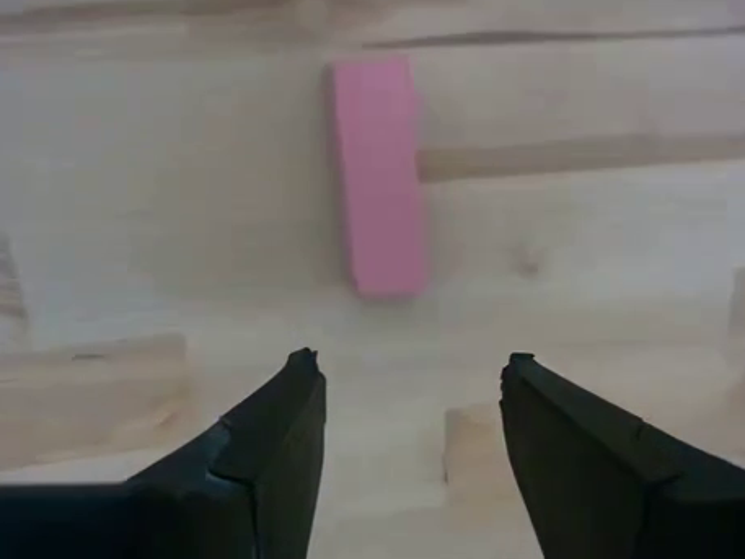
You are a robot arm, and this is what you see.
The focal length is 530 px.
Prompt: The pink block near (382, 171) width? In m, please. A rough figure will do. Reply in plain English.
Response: roughly 0.03 m

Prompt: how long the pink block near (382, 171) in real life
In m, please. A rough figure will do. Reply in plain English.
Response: Looks like 0.08 m.

